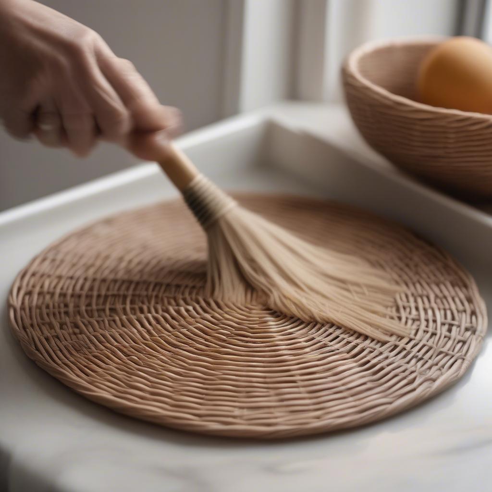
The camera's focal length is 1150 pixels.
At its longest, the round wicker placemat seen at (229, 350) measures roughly thirty-two centimetres.
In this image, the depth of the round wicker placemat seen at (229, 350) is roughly seventy-seven centimetres.
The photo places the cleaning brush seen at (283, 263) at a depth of eighty-four centimetres.
